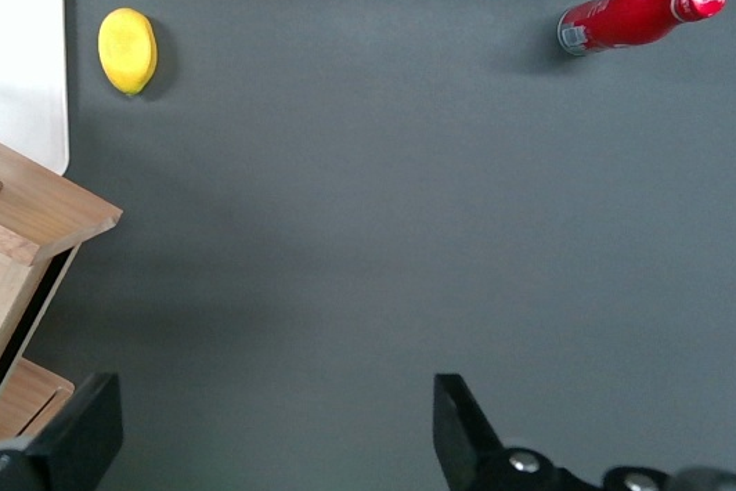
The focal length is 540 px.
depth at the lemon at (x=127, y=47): 0.53 meters
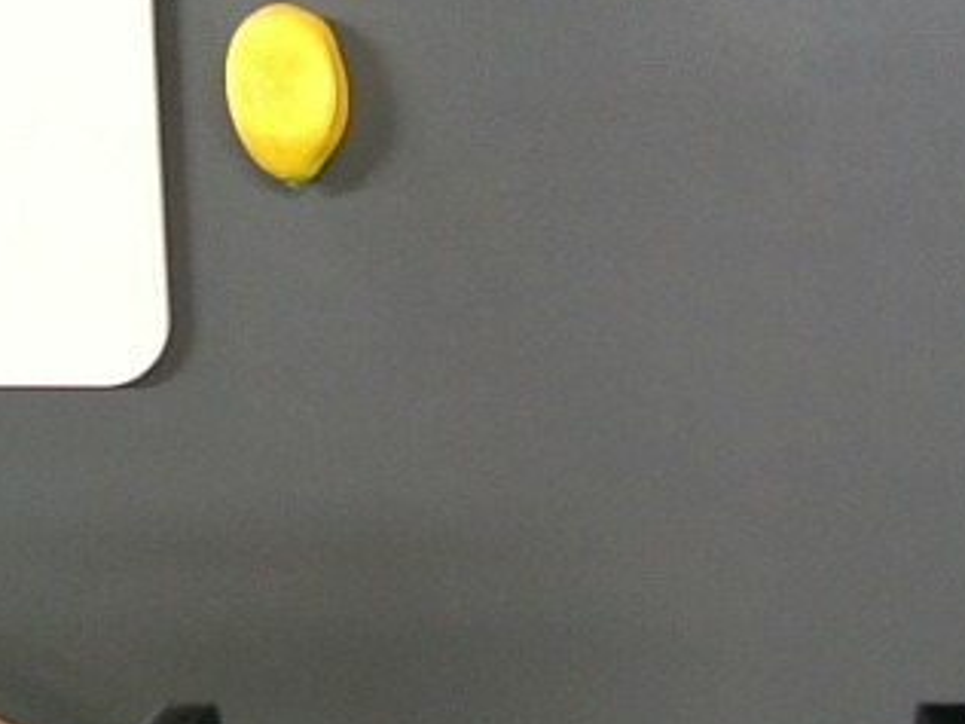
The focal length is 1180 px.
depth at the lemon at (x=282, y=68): 0.56 meters
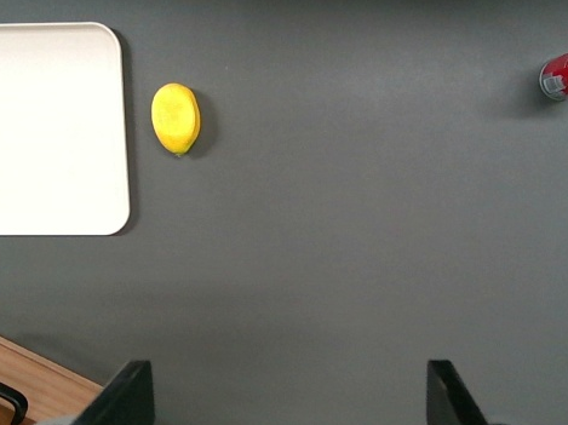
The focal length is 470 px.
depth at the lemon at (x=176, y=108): 0.56 meters
